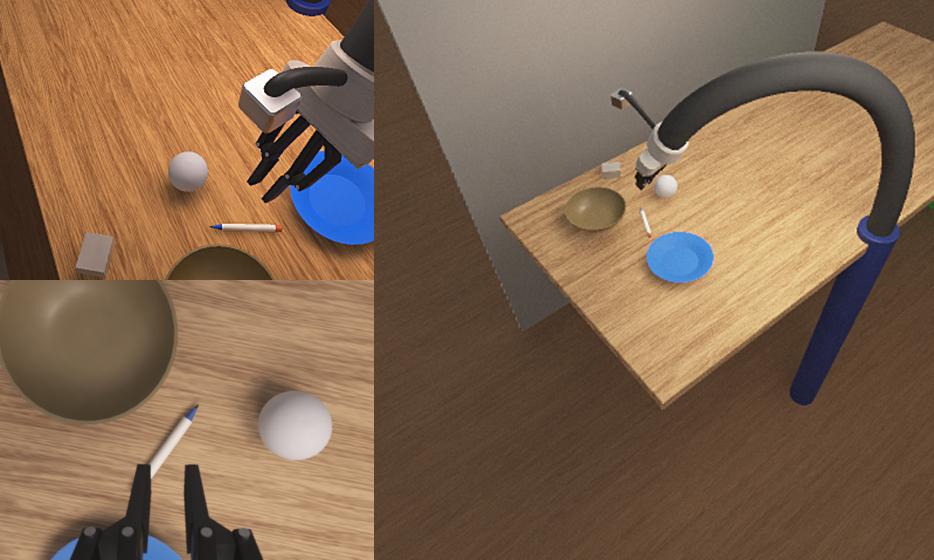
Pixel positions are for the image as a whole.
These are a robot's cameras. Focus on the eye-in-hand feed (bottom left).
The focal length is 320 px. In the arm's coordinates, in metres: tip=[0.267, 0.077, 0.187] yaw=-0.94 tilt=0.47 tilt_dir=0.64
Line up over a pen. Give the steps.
Pen: at (172, 441)
Going straight down, the gripper lands at: (168, 447)
Error right in the image ≈ 0.004 m
Error up in the image ≈ 0.005 m
Image right, in the arm's axes = (cos(yaw), sin(yaw)) = (cos(-0.94), sin(-0.94)) = (0.590, -0.808)
Image up, in the arm's axes = (-sin(yaw), cos(yaw)) = (0.808, 0.590)
Move = error right × image right + error up × image up = 0.004 × (0.590, -0.808) + 0.005 × (0.808, 0.590) = (0.006, 0.000) m
Goal = tip + move = (0.267, 0.077) + (0.006, 0.000) = (0.273, 0.077) m
Length of the move = √(0.006² + 0.000²) = 0.006 m
Lined up before moving (within 0.02 m)? 0.006 < 0.02, so yes
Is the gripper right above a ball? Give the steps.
Ball: at (295, 425)
Going straight down, the gripper lands at: (168, 447)
Error right in the image ≈ 0.094 m
Error up in the image ≈ 0.024 m
Image right, in the arm's axes = (cos(yaw), sin(yaw)) = (cos(-0.94), sin(-0.94)) = (0.590, -0.808)
Image up, in the arm's axes = (-sin(yaw), cos(yaw)) = (0.808, 0.590)
Move = error right × image right + error up × image up = 0.094 × (0.590, -0.808) + 0.024 × (0.808, 0.590) = (0.075, -0.062) m
Goal = tip + move = (0.267, 0.077) + (0.075, -0.062) = (0.342, 0.015) m
Length of the move = √(0.075² + (-0.062)²) = 0.097 m
Lined up (within 0.02 m)? 0.097 ≥ 0.02, so no
